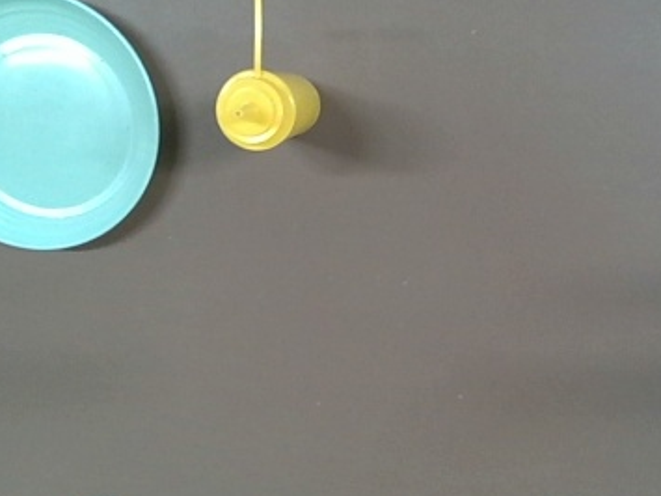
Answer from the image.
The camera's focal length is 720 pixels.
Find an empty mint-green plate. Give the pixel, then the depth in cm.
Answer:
(34, 120), 59 centimeters
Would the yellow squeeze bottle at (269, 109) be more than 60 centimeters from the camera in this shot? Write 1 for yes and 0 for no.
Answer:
0
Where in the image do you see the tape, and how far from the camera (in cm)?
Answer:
no tape in view
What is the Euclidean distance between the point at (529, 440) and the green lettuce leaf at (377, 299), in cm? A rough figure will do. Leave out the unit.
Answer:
green lettuce leaf not visible
